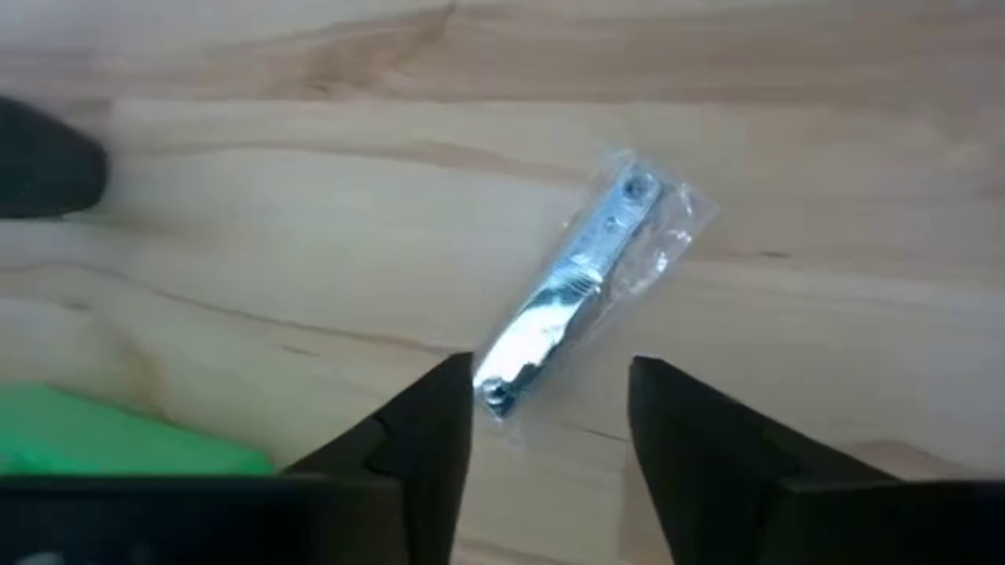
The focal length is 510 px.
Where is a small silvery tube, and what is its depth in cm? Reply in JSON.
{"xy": [575, 289], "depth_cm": 14.7}
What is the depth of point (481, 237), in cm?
16.0
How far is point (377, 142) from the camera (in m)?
0.172
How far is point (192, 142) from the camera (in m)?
0.197
